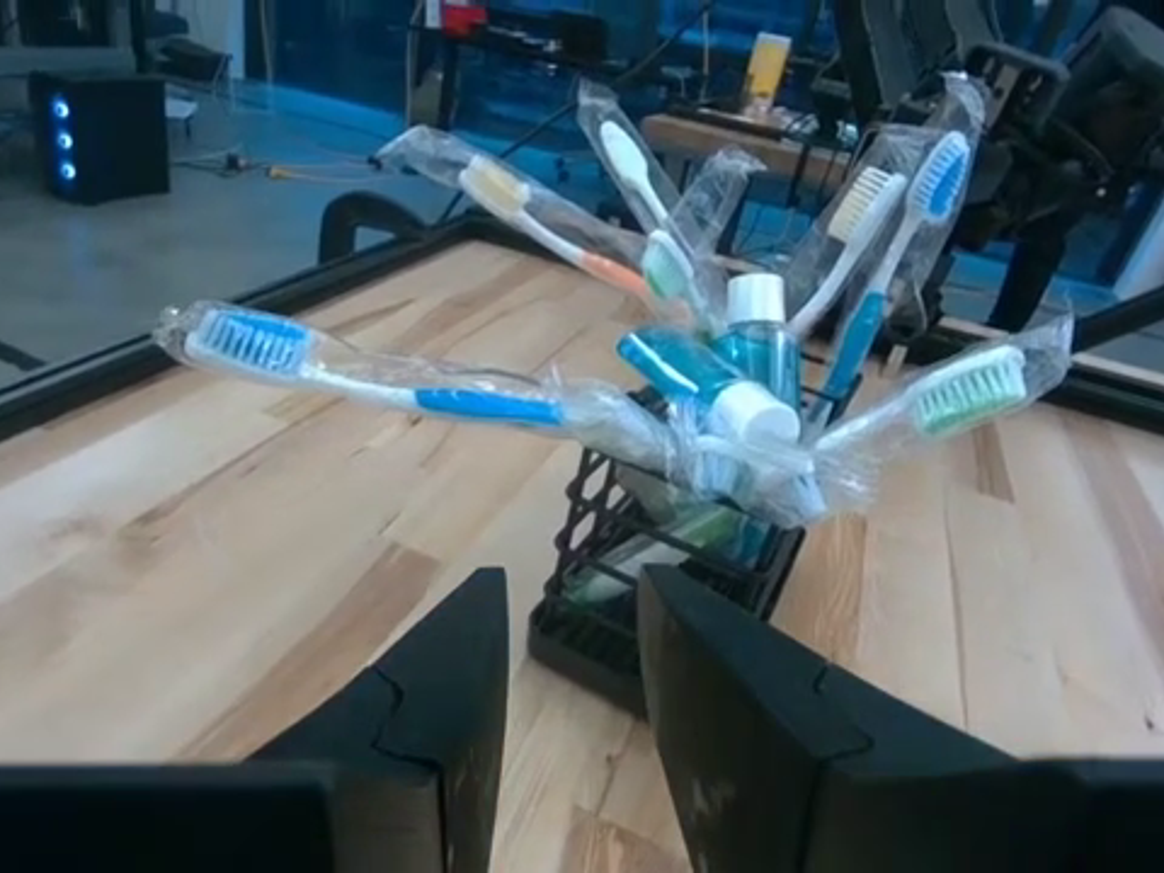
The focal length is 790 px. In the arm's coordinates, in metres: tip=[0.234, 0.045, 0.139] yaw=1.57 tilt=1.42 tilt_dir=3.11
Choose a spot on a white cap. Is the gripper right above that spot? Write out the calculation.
White cap: at (750, 413)
Going straight down, the gripper lands: below the image
Offset right in the image: about 0.062 m
Offset up in the image: about 0.109 m
Image right, in the arm's axes = (cos(yaw), sin(yaw)) = (cos(1.57), sin(1.57)) = (0.001, 1.000)
Image up, in the arm's axes = (-sin(yaw), cos(yaw)) = (-1.000, 0.001)
Move = offset right * image right + offset up * image up = 0.062 * (0.001, 1.000) + 0.109 * (-1.000, 0.001) = (-0.109, 0.062) m
Target = tip + move = (0.234, 0.045) + (-0.109, 0.062) = (0.125, 0.107) m
Distance to move = sqrt((-0.109)^2 + 0.062^2) = 0.125 m
Lined up (within 0.02 m)? 0.125 >= 0.02, so no
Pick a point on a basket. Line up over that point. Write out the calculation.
Basket: at (583, 638)
Going straight down, the gripper lands: below the image
Offset right in the image: about 0.041 m
Offset up in the image: about 0.140 m
Image right, in the arm's axes = (cos(yaw), sin(yaw)) = (cos(1.57), sin(1.57)) = (0.001, 1.000)
Image up, in the arm's axes = (-sin(yaw), cos(yaw)) = (-1.000, 0.001)
Move = offset right * image right + offset up * image up = 0.041 * (0.001, 1.000) + 0.140 * (-1.000, 0.001) = (-0.140, 0.041) m
Target = tip + move = (0.234, 0.045) + (-0.140, 0.041) = (0.094, 0.086) m
Distance to move = sqrt((-0.140)^2 + 0.041^2) = 0.146 m
Already lined up (within 0.02 m)? 0.146 >= 0.02, so no
